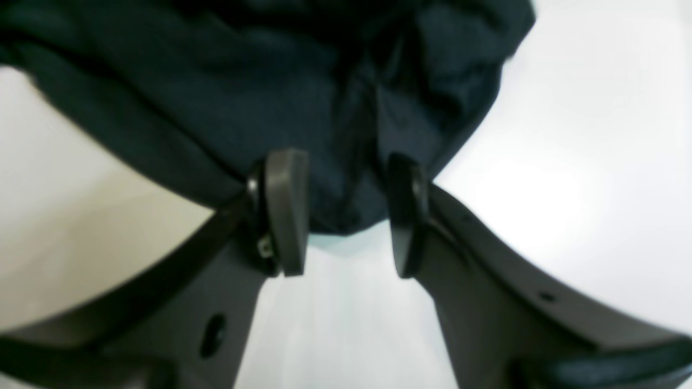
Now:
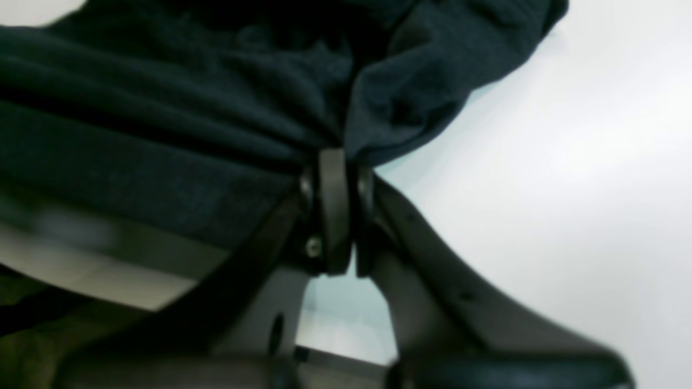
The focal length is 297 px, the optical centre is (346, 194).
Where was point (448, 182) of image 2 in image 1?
[390, 374]
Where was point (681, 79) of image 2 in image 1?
[591, 280]
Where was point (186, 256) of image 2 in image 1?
out of view
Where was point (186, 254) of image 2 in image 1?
out of view
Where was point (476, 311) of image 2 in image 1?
on the gripper
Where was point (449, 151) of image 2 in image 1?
[391, 344]
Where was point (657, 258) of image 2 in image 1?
out of view
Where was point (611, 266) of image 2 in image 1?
out of view
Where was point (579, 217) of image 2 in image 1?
out of view
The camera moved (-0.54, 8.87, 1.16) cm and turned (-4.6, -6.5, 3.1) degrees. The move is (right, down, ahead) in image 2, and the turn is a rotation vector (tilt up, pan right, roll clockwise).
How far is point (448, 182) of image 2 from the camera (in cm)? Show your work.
In image 1: (390, 374)
Lens distortion: small
Without the rotation = (390, 374) rotated by (4.6, 6.5, -3.1) degrees = (431, 343)
Parallax in y = 343 - 182 = 161 px
Pixels from centre = 343 - 194 = 149 px
Depth = (focal length · move down - pixels from centre · move ahead) / parallax = (297 · 8.87 - 149 · 1.16) / 161 = (2634.39 - 172.84) / 161 = 2461.55 / 161 = 15.3 cm
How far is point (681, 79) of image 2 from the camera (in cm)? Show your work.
In image 1: (591, 280)
Lens distortion: too large to triangulate
Depth by eye ≈ 14.9 cm
